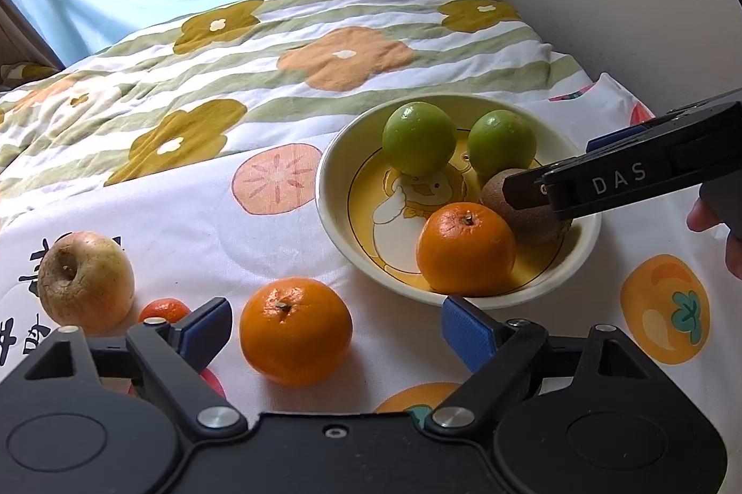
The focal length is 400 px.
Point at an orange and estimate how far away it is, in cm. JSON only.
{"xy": [296, 331], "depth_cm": 18.9}
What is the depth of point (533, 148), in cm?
26.2
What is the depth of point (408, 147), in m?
0.274
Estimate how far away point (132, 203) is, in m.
0.332
